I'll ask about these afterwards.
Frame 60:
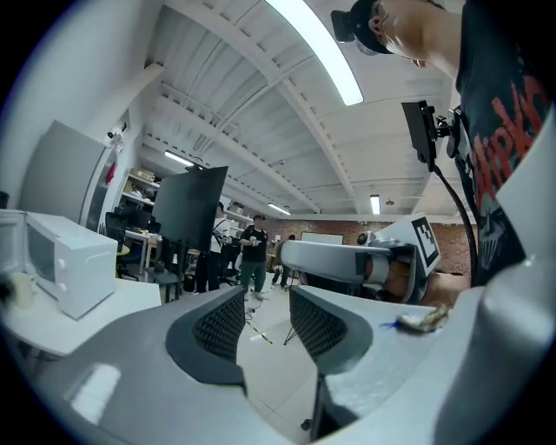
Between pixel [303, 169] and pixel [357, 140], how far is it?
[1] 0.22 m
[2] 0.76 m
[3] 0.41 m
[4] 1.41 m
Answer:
4
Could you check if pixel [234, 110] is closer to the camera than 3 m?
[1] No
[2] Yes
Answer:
2
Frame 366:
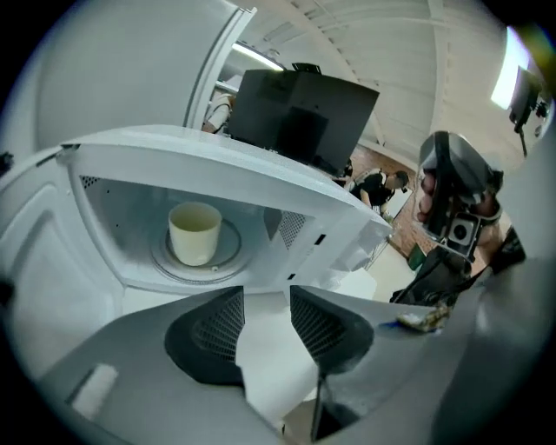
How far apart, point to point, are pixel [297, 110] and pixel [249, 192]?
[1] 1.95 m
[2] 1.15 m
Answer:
2
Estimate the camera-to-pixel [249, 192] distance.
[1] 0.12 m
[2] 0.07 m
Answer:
1
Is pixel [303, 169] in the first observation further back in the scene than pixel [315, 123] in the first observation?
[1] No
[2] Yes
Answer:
2
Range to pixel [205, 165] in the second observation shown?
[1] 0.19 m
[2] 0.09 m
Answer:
2
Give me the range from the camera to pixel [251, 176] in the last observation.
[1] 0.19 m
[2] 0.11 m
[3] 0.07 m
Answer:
2
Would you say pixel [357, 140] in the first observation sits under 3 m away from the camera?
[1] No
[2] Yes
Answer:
2
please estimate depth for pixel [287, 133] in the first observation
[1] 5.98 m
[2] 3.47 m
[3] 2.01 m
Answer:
3
